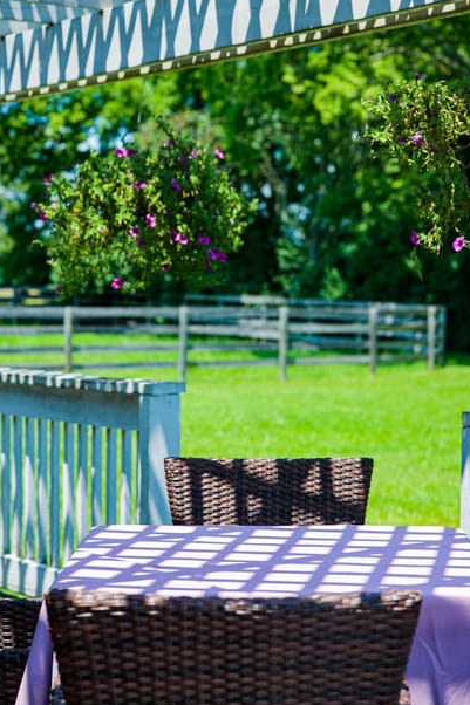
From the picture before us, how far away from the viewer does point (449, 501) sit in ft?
27.2

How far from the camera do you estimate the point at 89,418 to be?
504 centimetres

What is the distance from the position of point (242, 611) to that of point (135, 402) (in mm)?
2682

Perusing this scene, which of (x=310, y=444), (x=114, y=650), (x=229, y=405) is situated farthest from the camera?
(x=229, y=405)

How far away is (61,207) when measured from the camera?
5.25 meters

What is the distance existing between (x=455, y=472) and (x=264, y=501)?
5896mm

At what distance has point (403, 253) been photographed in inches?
917

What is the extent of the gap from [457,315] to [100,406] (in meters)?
19.1

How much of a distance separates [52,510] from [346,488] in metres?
2.05

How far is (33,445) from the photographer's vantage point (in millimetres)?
5537

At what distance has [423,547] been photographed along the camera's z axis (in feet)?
10.1

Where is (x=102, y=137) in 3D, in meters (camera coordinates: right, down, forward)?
(-2.87, -4.65, 25.63)

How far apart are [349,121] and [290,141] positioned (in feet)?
6.78

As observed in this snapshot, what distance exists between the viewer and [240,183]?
26626 millimetres

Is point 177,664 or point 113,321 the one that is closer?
point 177,664

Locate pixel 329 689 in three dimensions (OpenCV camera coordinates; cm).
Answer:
(17, 60, 211)

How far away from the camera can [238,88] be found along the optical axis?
20.2 metres

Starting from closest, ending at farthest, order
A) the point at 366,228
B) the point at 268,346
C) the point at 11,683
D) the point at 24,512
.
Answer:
the point at 11,683, the point at 24,512, the point at 268,346, the point at 366,228

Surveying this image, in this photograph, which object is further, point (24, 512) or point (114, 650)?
point (24, 512)

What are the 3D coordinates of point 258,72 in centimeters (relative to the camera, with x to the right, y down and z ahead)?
(38, -458, 1932)

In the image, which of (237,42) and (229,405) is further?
(229,405)

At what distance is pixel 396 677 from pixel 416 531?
1.19 meters

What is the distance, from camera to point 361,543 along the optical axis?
3.14 meters
